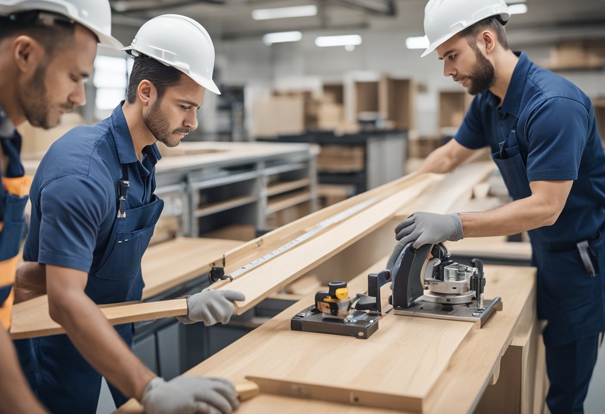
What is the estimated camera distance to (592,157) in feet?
6.95

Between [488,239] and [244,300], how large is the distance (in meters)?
2.40

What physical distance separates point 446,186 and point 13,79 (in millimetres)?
2890

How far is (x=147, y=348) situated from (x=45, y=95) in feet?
5.82

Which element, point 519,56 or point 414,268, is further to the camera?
point 519,56

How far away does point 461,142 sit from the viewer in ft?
8.51

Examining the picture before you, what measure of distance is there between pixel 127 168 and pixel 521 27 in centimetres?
1273

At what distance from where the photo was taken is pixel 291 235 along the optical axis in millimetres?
2252

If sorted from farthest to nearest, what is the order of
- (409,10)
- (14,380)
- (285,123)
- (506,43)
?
1. (409,10)
2. (285,123)
3. (506,43)
4. (14,380)

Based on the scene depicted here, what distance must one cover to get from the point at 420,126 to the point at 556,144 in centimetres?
1300

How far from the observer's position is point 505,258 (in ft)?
10.3

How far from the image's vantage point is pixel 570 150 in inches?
73.8

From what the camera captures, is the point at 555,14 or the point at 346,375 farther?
the point at 555,14

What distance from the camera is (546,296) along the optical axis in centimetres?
229

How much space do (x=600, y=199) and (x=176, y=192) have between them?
235 cm

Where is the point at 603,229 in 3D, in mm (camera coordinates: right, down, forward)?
(1109, 82, 2216)

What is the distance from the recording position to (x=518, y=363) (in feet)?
6.02

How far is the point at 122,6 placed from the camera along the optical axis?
8897mm

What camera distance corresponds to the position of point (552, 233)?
2.20m

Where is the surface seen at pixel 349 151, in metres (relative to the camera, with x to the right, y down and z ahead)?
(0.56, -0.65, 7.01)

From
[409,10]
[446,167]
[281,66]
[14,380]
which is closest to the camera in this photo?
[14,380]

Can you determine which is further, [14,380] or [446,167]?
[446,167]

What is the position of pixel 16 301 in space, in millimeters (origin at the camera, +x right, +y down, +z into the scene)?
(-759, 250, 1553)
